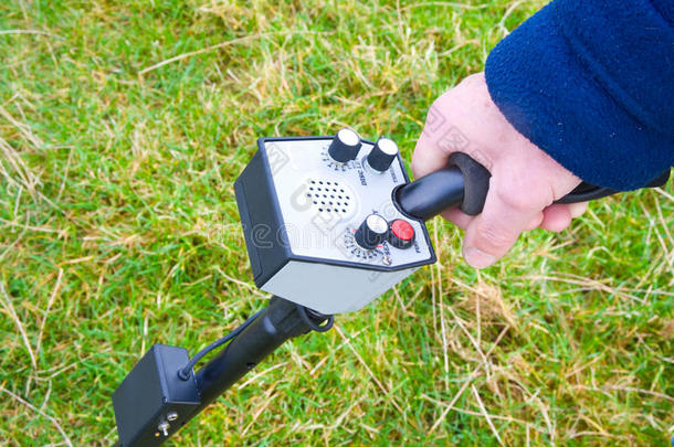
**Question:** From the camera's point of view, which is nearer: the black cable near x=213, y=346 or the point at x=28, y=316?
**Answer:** The black cable near x=213, y=346

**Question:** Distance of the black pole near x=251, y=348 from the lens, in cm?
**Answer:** 81.8 cm

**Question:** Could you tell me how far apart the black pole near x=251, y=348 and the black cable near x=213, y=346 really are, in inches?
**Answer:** 1.5 in

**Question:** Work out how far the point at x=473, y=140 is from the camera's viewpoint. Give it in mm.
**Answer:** 791 mm

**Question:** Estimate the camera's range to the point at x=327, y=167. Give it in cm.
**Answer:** 77.8 cm

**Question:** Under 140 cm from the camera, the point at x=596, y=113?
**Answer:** Yes

